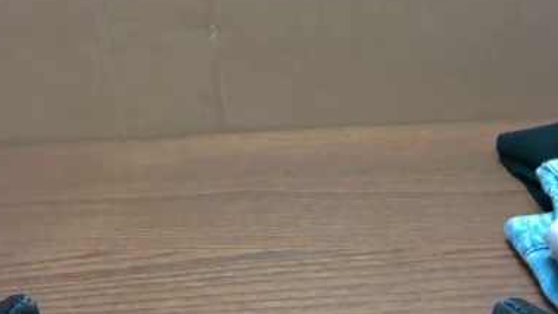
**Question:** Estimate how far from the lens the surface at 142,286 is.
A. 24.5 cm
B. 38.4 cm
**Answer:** B

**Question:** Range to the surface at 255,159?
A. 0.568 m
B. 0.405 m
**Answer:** A

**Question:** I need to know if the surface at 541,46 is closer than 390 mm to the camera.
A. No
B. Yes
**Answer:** A

